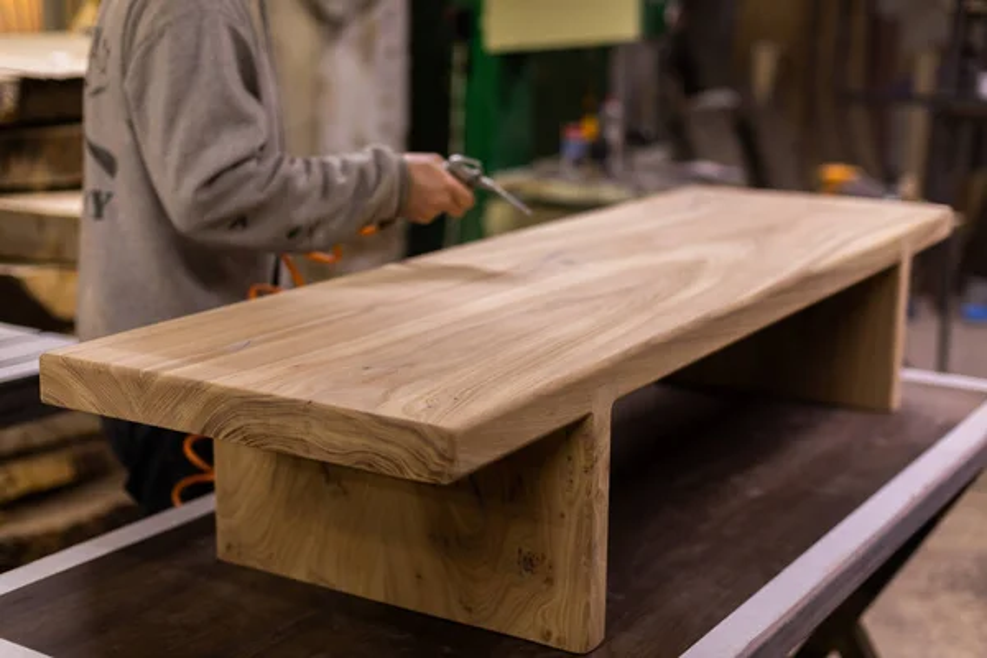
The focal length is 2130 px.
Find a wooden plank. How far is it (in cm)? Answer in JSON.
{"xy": [491, 328], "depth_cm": 221.3}
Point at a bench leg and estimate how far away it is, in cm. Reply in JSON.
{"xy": [436, 535], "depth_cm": 219.6}
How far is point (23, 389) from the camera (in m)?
2.562
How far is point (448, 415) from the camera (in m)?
1.914
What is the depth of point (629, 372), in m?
2.116
